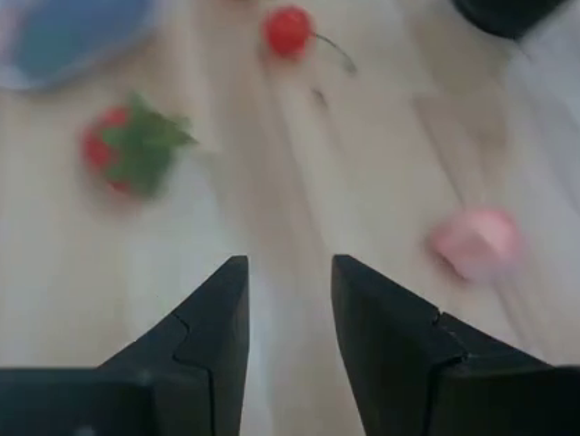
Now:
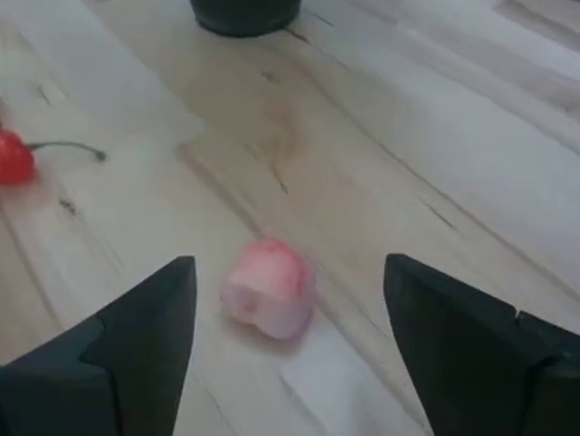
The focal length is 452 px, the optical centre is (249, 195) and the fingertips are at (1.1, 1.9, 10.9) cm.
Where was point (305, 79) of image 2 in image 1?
[522, 95]
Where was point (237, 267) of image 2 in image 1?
[470, 216]
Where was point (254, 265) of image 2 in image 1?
[486, 220]
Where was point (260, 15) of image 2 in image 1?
[510, 21]
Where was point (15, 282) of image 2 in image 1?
[271, 134]
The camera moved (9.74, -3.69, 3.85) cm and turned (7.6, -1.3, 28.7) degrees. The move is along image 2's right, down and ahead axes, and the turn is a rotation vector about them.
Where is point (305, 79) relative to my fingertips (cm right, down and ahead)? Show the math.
Match in image 1: (522, 95)
Lens distortion: small
With the camera's turn undone = (522, 95) rotated by (-7.6, 1.3, -28.7) degrees = (460, 36)
Parallax in x = 460 - 305 = 155 px
Pixels from centre = 460 - 249 = 211 px
Depth = (focal length * move right - pixels from centre * move ahead) / parallax = (452 * 9.74 - 211 * 3.85) / 155 = (4402.48 - 812.35) / 155 = 3590.13 / 155 = 23.2 cm
Right of the camera = (x - centre x) * depth / focal length = (305 - 249) * 23.2 / 452 = 2.9 cm
Down from the camera = (y - centre y) * depth / focal length = (79 - 195) * 23.2 / 452 = -6.0 cm
Offset = (right, down, depth) - fingertips = (2.9, -6.0, 23.2) - (1.1, 1.9, 10.9) = (1.8, -7.9, 12.3) cm
Between the fingers? no
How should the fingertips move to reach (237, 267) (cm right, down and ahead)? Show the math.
Match in image 1: (470, 216)
Lens distortion: small
With the camera's turn undone = (470, 216) rotated by (-7.6, 1.3, -28.7) degrees = (480, 162)
Parallax in x = 480 - 237 = 243 px
Pixels from centre = 480 - 249 = 231 px
Depth = (focal length * move right - pixels from centre * move ahead) / parallax = (452 * 9.74 - 231 * 3.85) / 243 = (4402.48 - 889.35) / 243 = 3513.13 / 243 = 14.5 cm
Right of the camera = (x - centre x) * depth / focal length = (237 - 249) * 14.5 / 452 = -0.4 cm
Down from the camera = (y - centre y) * depth / focal length = (267 - 195) * 14.5 / 452 = 2.3 cm
Offset = (right, down, depth) - fingertips = (-0.4, 2.3, 14.5) - (1.1, 1.9, 10.9) = (-1.5, 0.4, 3.6) cm
Between the fingers? no
